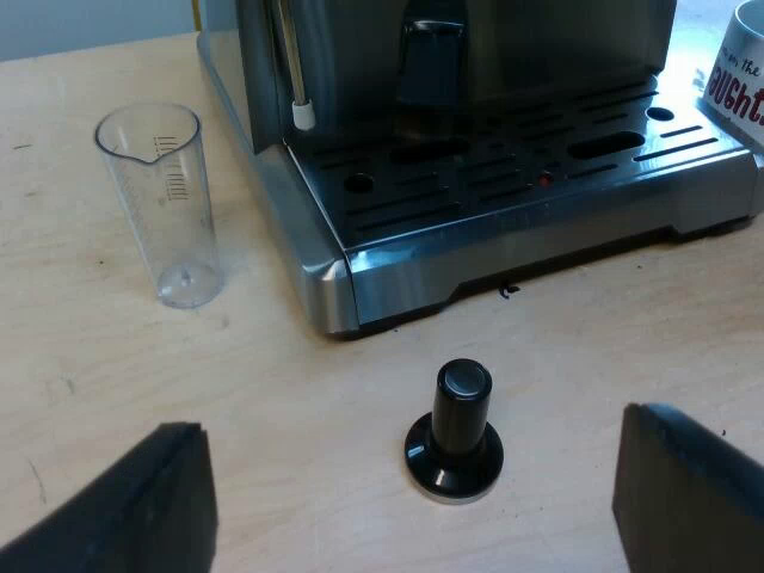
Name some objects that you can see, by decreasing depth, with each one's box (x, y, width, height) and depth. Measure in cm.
1. silver espresso machine: [198, 0, 566, 335], 45.6 cm
2. clear plastic measuring cup: [96, 103, 126, 205], 38.8 cm
3. black coffee tamper: [405, 359, 99, 145], 34.2 cm

